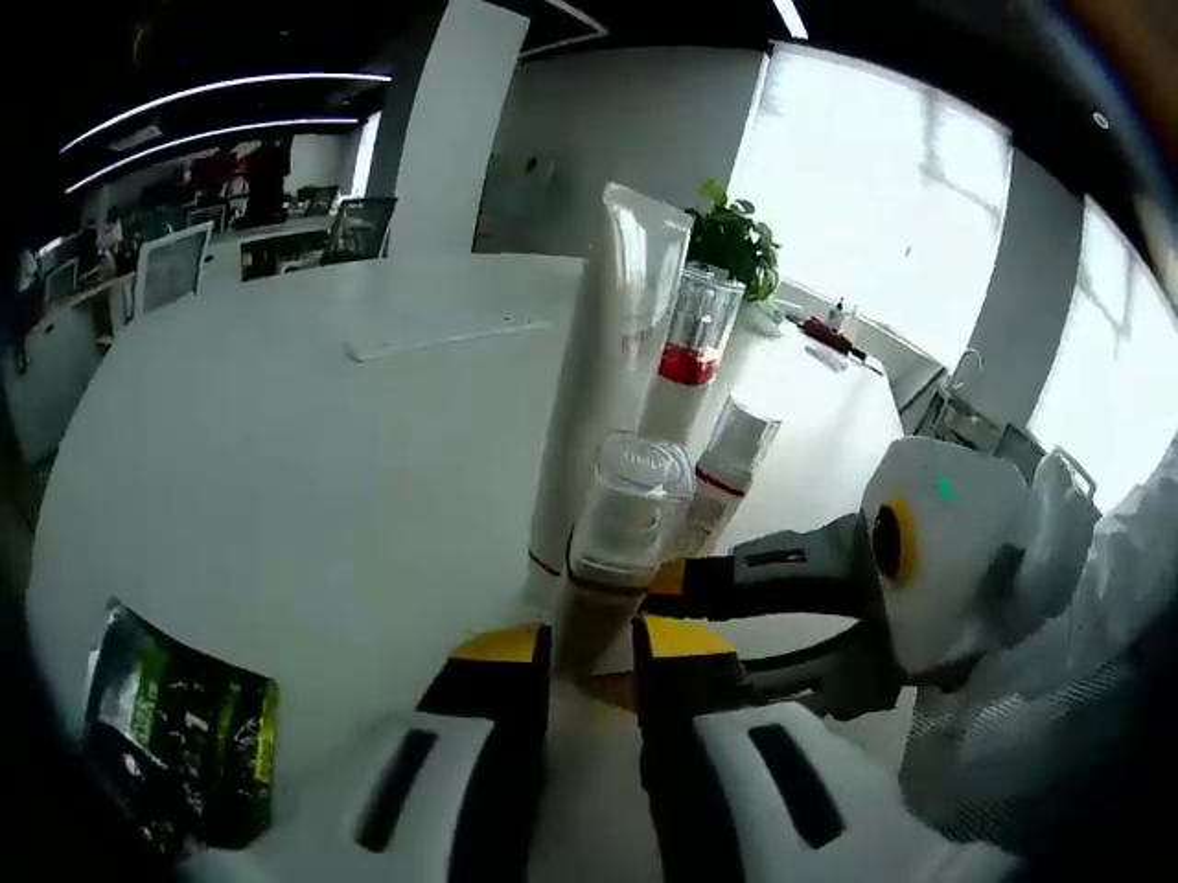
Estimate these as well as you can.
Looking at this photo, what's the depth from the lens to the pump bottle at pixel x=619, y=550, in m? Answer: Somewhere near 0.11m.
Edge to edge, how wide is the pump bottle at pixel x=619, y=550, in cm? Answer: Just about 3cm.
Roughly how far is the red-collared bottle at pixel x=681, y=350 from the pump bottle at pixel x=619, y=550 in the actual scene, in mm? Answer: The distance is about 95mm.
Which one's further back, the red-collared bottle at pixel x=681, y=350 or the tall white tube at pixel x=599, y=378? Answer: The red-collared bottle, it's more distant.
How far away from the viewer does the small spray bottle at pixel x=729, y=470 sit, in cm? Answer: About 17cm.
